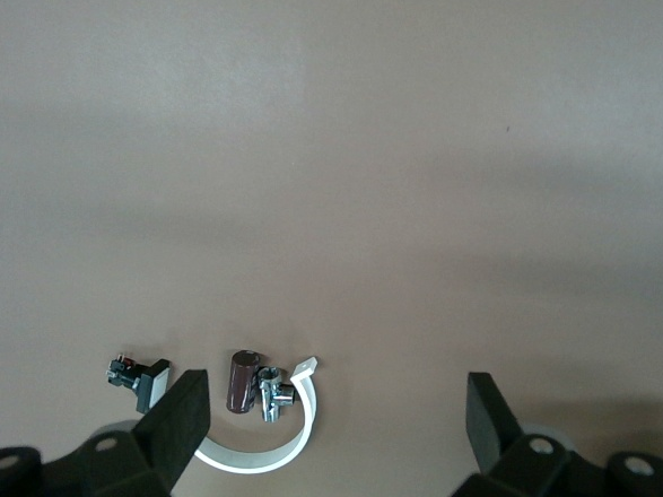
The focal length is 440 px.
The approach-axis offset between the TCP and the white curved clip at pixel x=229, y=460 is 31.6 centimeters.
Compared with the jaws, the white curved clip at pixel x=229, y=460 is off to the left.
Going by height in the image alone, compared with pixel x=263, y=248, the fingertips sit lower.
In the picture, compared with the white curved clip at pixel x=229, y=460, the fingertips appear higher.
